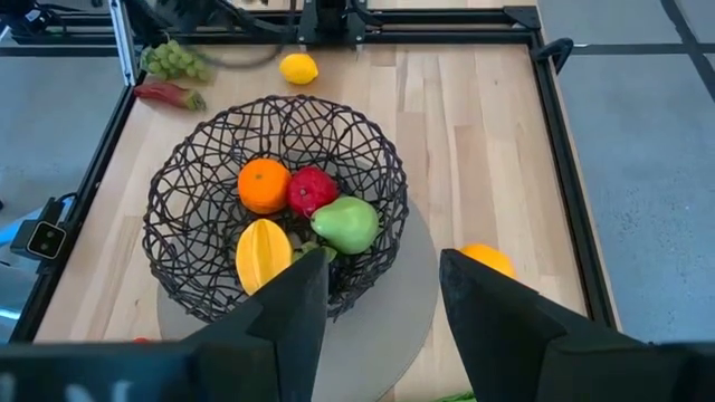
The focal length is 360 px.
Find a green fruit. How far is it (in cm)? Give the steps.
Location: (346, 222)
Endpoints: (327, 205), (372, 242)
Apparent size = sqrt((372 - 327)^2 + (242 - 205)^2) = 58 px
Physical size ≈ 7.2 cm
Depth = focal length * physical size / apparent size = 360 * 7.2 / 58 = 44.7 cm
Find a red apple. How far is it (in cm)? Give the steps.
Location: (314, 191)
Endpoints: (290, 204), (329, 176)
Apparent size = sqrt((329 - 290)^2 + (204 - 176)^2) = 48 px
Physical size ≈ 6.4 cm
Depth = focal length * physical size / apparent size = 360 * 6.4 / 48 = 48.0 cm
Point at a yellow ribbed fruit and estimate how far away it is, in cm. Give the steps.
Location: (264, 249)
Endpoints: (237, 270), (285, 234)
Apparent size = sqrt((285 - 237)^2 + (270 - 234)^2) = 60 px
Physical size ≈ 7.4 cm
Depth = focal length * physical size / apparent size = 360 * 7.4 / 60 = 44.4 cm
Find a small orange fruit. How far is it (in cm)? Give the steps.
Location: (264, 176)
Endpoints: (238, 186), (287, 186)
Apparent size = 287 - 238 = 49 px
Physical size ≈ 6.8 cm
Depth = focal length * physical size / apparent size = 360 * 6.8 / 49 = 50.0 cm
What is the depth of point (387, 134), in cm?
59.8
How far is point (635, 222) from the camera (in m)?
1.287
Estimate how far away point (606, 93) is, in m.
1.547
